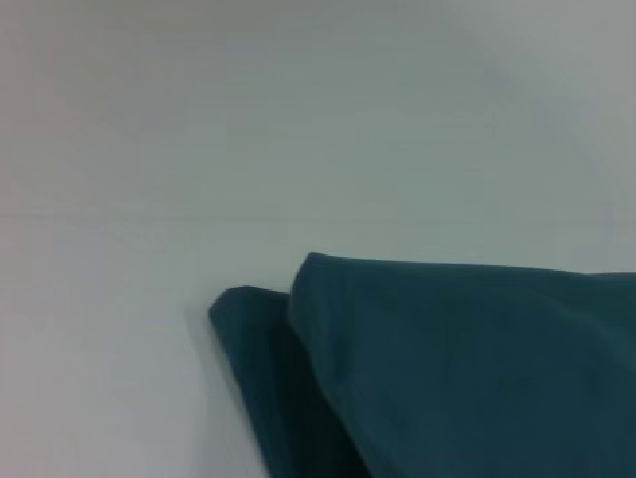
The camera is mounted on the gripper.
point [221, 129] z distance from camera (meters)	0.463
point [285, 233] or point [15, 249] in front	point [15, 249]
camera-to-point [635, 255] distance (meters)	0.445
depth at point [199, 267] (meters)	0.354
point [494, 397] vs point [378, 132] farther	point [378, 132]
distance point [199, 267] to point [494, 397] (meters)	0.134
